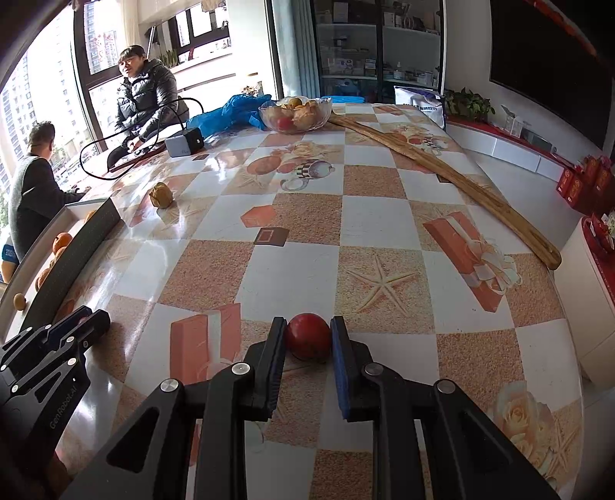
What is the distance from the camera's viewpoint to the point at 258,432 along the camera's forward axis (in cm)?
9.1

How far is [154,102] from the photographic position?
0.925m

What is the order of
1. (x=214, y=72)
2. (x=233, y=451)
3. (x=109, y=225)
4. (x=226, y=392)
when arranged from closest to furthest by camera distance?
1. (x=233, y=451)
2. (x=226, y=392)
3. (x=109, y=225)
4. (x=214, y=72)

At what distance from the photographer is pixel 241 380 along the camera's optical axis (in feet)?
0.230

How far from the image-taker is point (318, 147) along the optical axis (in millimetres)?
300

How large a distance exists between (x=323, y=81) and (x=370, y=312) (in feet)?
6.045

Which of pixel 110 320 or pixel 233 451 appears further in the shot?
pixel 110 320

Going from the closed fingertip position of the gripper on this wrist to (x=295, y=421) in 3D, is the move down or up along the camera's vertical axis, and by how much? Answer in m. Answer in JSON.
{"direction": "down", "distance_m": 0.038}

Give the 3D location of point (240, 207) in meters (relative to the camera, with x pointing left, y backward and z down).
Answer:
(0.066, -0.213, -0.052)

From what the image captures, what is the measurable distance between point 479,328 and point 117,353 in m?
0.240

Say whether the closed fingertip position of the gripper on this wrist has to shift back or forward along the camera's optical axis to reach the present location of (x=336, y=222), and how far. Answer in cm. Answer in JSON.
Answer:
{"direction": "forward", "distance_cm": 5.8}

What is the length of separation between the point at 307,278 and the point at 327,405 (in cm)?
7.9

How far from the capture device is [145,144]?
1.583ft

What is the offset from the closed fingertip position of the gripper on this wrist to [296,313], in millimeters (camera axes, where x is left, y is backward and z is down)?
(9, -6, -7)

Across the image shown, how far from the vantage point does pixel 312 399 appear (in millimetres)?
102

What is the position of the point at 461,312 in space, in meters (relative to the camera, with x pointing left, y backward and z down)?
(-0.093, -0.124, 0.030)

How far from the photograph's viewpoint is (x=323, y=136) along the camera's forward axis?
1.094 feet

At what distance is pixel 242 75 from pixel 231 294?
1.651 meters

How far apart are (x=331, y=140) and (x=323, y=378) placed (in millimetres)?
320

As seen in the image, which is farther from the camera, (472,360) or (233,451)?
(472,360)

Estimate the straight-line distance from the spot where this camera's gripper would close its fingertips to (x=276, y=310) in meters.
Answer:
0.024

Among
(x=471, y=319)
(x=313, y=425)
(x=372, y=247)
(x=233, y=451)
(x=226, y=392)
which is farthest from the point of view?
(x=372, y=247)

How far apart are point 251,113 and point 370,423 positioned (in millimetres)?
499

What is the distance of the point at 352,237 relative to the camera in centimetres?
17.4

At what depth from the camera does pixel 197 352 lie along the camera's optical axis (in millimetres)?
120

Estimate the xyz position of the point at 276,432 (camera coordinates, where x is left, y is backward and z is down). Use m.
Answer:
(0.016, -0.091, 0.080)

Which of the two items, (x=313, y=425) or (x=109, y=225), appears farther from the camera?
(x=109, y=225)
